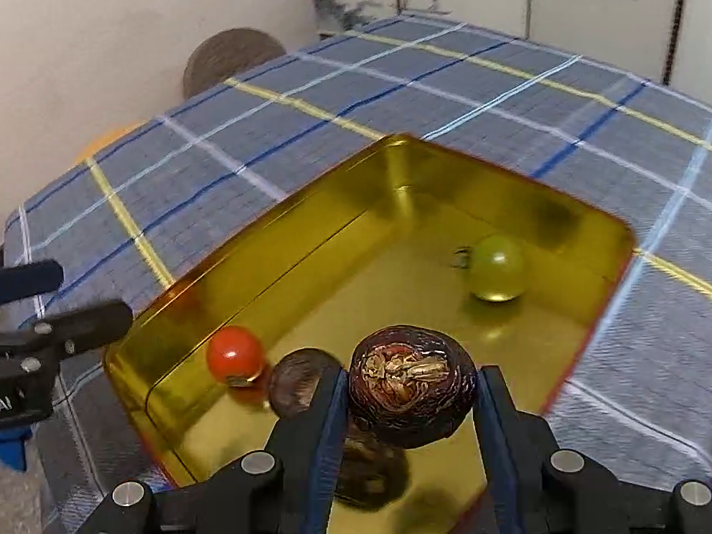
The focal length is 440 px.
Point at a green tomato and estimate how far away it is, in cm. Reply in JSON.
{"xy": [498, 272], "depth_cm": 22.9}
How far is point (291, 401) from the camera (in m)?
0.185
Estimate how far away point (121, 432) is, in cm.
19.7
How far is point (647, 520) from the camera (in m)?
0.062
